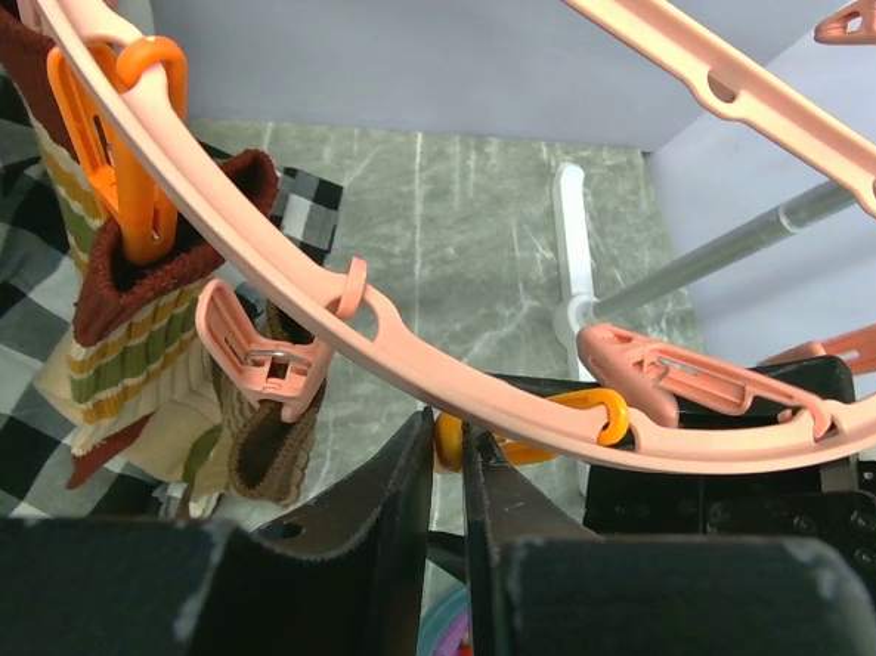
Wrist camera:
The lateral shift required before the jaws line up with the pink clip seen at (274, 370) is 4.4 centimetres left.
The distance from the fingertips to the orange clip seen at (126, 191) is 9.6 centimetres.
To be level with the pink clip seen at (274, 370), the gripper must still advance 0.8 centimetres.
